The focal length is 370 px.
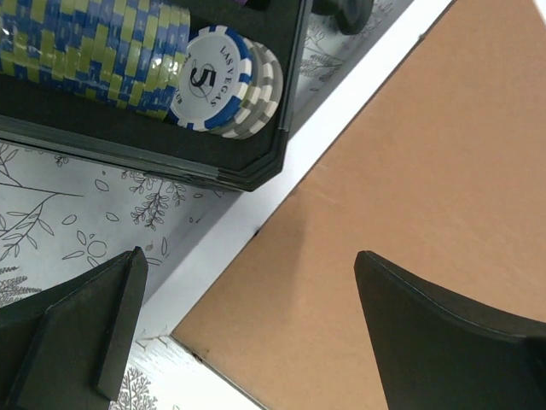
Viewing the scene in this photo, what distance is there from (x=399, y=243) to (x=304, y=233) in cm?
6.3

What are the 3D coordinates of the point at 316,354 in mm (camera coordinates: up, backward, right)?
(-78, -191, 22)

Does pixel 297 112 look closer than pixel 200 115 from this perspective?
No

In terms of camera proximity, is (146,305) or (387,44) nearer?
(146,305)

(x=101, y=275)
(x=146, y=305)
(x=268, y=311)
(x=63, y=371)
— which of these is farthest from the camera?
(x=268, y=311)

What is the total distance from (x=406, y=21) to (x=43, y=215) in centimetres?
21.3

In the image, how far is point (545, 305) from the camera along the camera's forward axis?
27.5cm

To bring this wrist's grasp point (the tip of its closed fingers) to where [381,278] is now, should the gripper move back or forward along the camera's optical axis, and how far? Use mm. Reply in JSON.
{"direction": "back", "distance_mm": 28}

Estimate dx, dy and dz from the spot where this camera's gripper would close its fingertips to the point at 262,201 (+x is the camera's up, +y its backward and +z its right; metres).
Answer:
(0.022, -0.025, 0.004)

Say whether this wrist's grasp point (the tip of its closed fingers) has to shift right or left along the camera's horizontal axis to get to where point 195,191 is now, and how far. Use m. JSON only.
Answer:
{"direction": "left", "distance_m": 0.030}

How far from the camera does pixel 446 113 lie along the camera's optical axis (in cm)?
22.8

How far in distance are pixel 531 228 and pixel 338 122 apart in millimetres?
177

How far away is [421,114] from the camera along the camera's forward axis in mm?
218

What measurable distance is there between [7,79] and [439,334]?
136mm

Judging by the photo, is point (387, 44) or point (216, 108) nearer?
point (216, 108)

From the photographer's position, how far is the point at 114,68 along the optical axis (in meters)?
0.110

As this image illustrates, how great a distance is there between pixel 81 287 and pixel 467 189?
0.226 meters

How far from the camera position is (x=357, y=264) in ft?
0.484

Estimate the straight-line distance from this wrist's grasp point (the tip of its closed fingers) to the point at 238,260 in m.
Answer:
0.025

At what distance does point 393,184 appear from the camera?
0.689 feet

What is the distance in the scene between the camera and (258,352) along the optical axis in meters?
0.178

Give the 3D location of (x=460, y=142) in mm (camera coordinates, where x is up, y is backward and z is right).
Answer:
(39, -233, 116)

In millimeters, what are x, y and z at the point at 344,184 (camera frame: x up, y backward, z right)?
(11, -196, 37)

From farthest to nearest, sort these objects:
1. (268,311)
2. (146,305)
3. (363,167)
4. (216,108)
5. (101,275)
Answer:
(363,167), (268,311), (146,305), (216,108), (101,275)

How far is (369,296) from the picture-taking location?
13.2cm

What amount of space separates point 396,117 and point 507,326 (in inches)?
6.21

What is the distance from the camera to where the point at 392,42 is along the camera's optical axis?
0.205m
